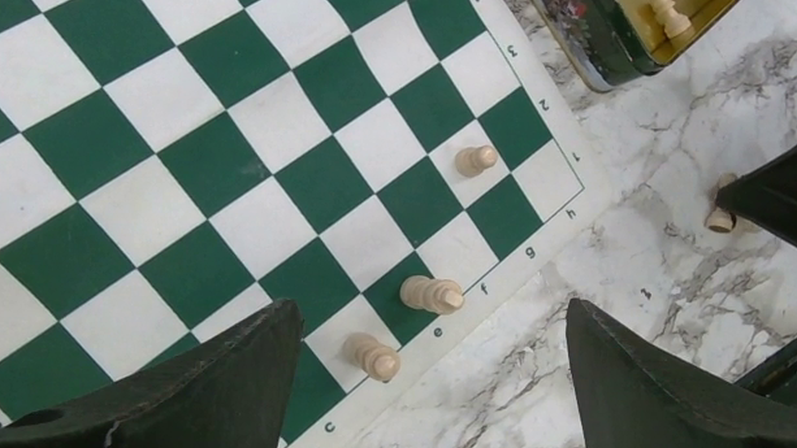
* **the pawn seen at column 475, row 159 side-to-side offset from the fingertips:** 1.7 centimetres right
* **the green-and-white checkered board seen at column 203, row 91 depth along approach from the gripper tips:** 14.2 centimetres
* **the pawn seen at column 475, row 159 along-axis offset from the fingertips:** 14.5 centimetres
